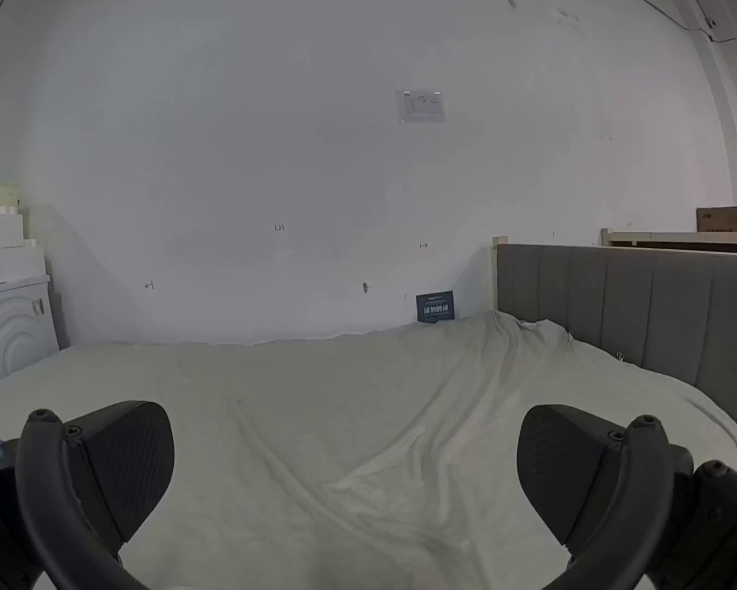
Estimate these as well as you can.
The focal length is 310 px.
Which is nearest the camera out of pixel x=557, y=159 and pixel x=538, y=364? Should be pixel x=538, y=364.
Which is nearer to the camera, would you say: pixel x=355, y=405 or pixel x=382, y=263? Pixel x=355, y=405, I think.
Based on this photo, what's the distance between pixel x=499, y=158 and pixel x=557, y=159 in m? It's about 0.40 m.
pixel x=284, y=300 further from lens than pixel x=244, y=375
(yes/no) yes
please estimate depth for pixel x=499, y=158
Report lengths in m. Close to 1.33 m.
